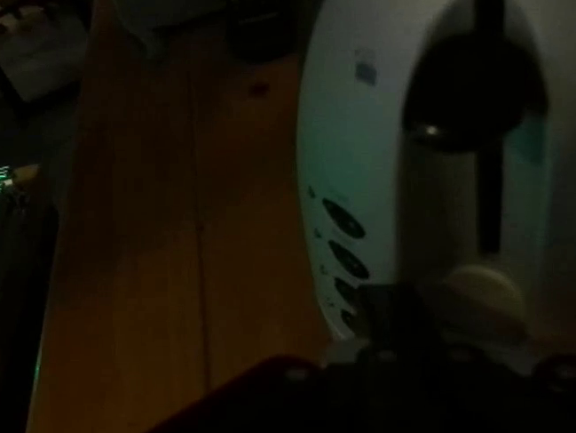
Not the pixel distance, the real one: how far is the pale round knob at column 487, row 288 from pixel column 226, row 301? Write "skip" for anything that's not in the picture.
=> ~14.7 centimeters
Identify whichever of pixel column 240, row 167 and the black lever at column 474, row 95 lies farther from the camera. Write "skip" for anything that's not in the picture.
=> Probably pixel column 240, row 167.
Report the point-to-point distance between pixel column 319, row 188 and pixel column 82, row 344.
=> It comes to 17.1 centimeters.
